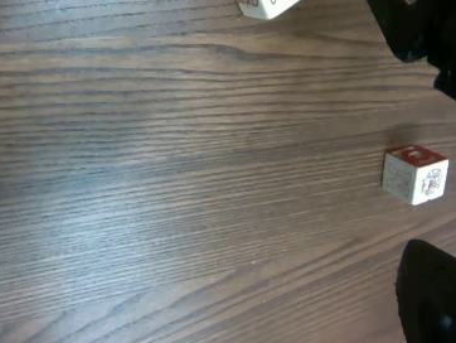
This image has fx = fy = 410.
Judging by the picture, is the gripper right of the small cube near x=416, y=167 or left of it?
left
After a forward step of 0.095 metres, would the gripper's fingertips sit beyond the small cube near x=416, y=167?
no
